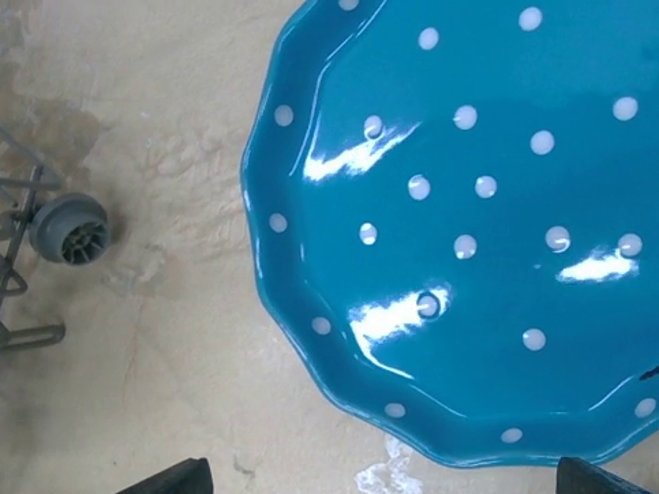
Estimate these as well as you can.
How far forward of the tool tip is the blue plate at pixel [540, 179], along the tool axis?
0.10 metres
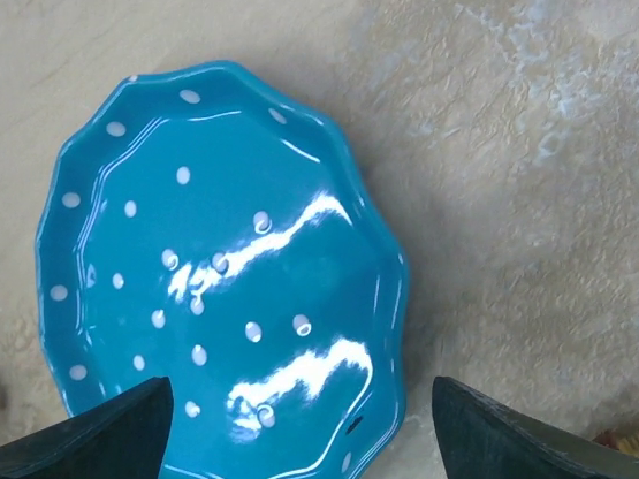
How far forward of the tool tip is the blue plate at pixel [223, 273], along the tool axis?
0.07 metres
